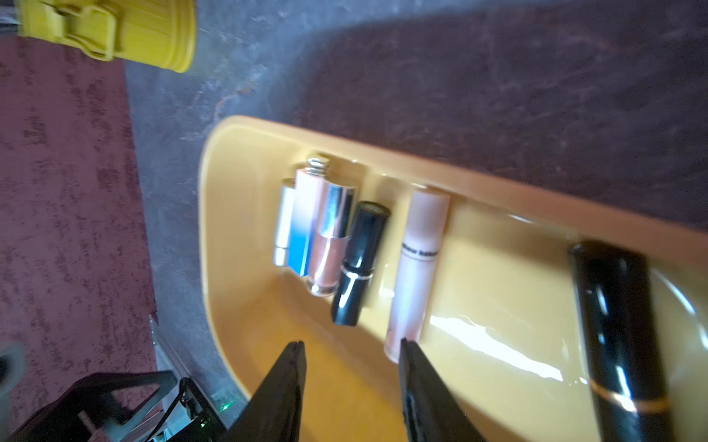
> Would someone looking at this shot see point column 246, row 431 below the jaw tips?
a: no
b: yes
b
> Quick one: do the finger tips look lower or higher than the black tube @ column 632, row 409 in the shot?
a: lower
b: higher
b
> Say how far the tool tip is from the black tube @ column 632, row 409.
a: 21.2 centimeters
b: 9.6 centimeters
b
